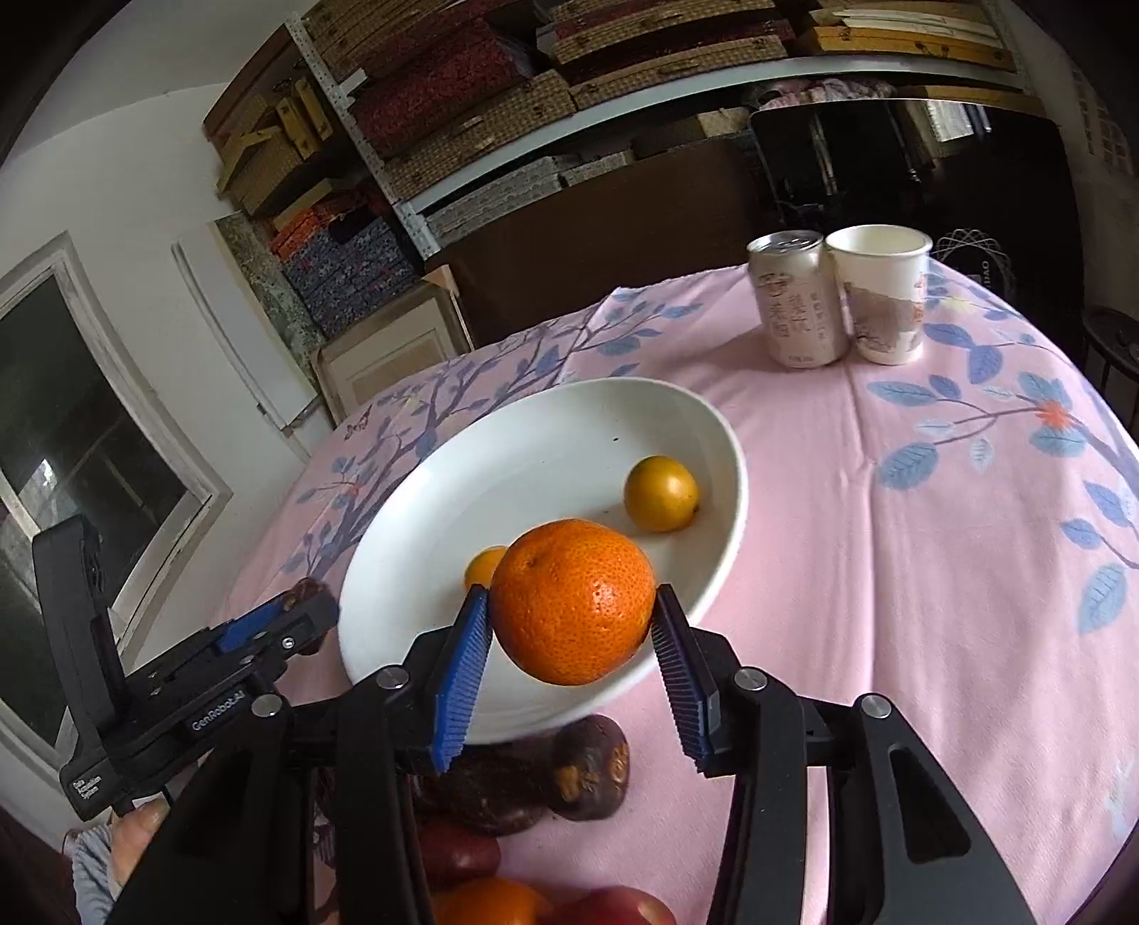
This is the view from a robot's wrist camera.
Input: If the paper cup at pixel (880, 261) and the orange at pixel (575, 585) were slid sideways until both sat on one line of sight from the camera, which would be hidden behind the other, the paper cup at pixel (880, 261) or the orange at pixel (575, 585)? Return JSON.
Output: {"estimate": "the paper cup"}
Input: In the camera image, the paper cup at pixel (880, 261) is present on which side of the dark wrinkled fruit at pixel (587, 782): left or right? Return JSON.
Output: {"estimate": "right"}
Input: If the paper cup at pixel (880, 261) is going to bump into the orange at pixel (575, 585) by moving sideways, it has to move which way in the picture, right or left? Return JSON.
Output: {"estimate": "left"}
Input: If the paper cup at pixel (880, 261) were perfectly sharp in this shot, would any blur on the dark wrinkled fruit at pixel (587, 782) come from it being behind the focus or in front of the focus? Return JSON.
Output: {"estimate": "in front of the focus"}
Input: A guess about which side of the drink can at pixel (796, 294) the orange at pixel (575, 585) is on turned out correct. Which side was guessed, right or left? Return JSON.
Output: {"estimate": "left"}
